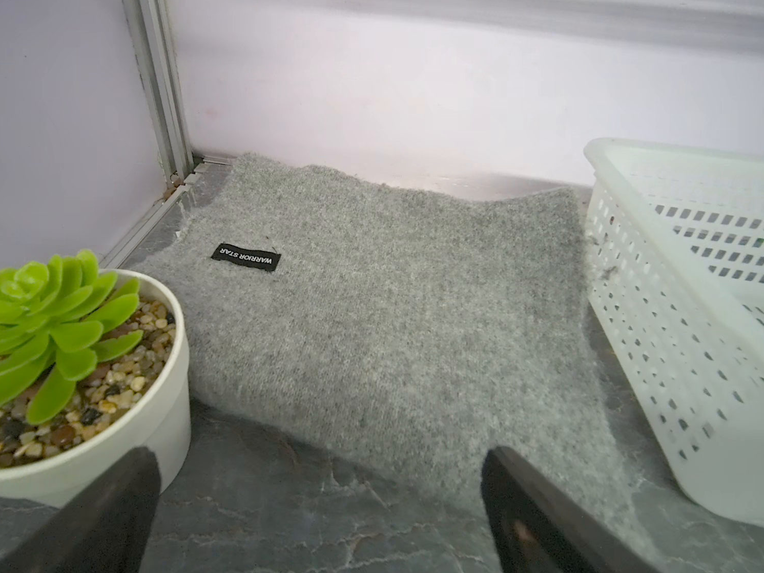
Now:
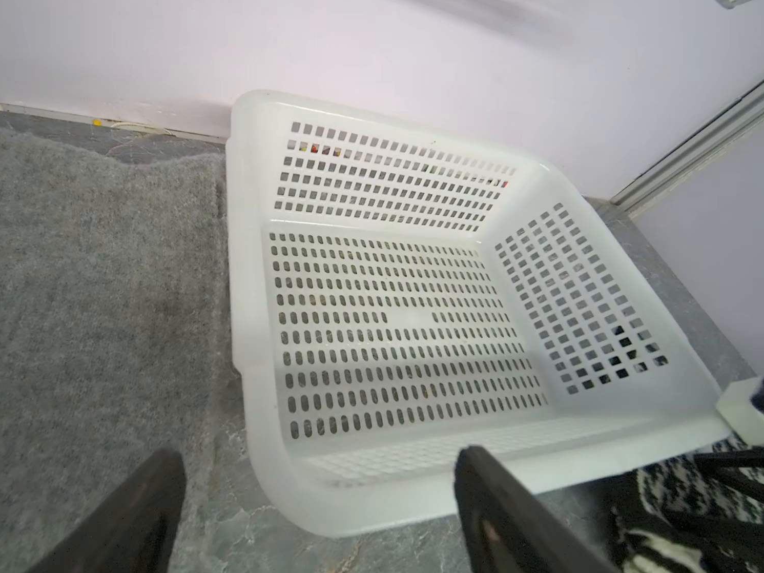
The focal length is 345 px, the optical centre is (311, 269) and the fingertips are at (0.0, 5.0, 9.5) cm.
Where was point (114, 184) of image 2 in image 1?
[477, 212]
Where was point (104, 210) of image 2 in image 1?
[469, 232]
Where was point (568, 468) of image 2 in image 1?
out of view
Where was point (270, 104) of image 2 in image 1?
[618, 149]
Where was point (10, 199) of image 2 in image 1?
[398, 223]
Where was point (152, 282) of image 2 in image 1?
[519, 288]
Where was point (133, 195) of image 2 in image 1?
[495, 219]
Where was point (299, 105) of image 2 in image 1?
[648, 149]
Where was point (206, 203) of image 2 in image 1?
[573, 222]
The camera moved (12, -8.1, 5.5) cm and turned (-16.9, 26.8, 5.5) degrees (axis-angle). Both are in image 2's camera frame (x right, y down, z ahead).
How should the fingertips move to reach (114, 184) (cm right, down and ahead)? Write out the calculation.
In image 1: (477, 212)
Lens distortion: small
Without the rotation = (477, 212) rotated by (16.9, -26.8, -5.5) degrees = (300, 101)
Disparity in x = 300 - 114 = 186 px
Pixels from centre = 300 - 311 = -11 px
Depth = (focal length × move right - pixels from centre × move ahead) / disparity = (345 × 12 - (-11) × 5.5) / 186 = (4140 - (-60.5)) / 186 = 4200.5 / 186 = 22.6 cm
Right of the camera ≈ -12.9 cm
Down from the camera ≈ -5.2 cm
From the fingertips = (right, down, depth) - fingertips = (-12.9, -5.2, 22.6) - (0.0, 5.0, 9.5) = (-12.9, -10.2, 13.1) cm
Between the fingers? no
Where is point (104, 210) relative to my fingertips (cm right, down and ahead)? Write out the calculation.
In image 1: (469, 232)
Lens distortion: small
Without the rotation = (469, 232) rotated by (16.9, -26.8, -5.5) degrees = (293, 122)
Disparity in x = 293 - 104 = 189 px
Pixels from centre = 293 - 311 = -18 px
Depth = (focal length × move right - pixels from centre × move ahead) / disparity = (345 × 12 - (-18) × 5.5) / 189 = (4140 - (-99)) / 189 = 4239 / 189 = 22.4 cm
Right of the camera ≈ -13.5 cm
Down from the camera ≈ -3.6 cm
From the fingertips = (right, down, depth) - fingertips = (-13.5, -3.6, 22.4) - (0.0, 5.0, 9.5) = (-13.5, -8.6, 12.9) cm
Between the fingers? no
